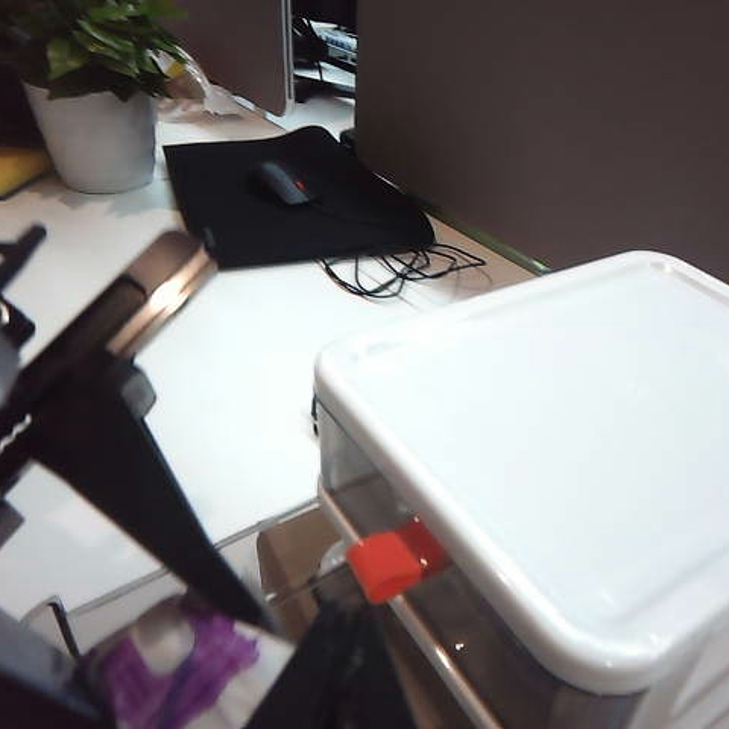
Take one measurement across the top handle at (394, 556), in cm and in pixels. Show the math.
True size ~ 1.7 cm
Edge pixels: (382, 532), (410, 586)
Size in the image = sqrt((410 - 382)**2 + (586 - 532)**2) = 61 px
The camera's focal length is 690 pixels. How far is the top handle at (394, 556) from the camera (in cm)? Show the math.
Depth = focal length * true size / size in the image = 690 * 1.7 / 61 = 19.2 cm
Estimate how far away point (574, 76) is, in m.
0.665
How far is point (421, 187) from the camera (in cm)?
91.4
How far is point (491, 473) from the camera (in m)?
0.180
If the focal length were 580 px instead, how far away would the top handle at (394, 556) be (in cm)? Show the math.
Depth = focal length * true size / size in the image = 580 * 1.7 / 61 = 16.2 cm
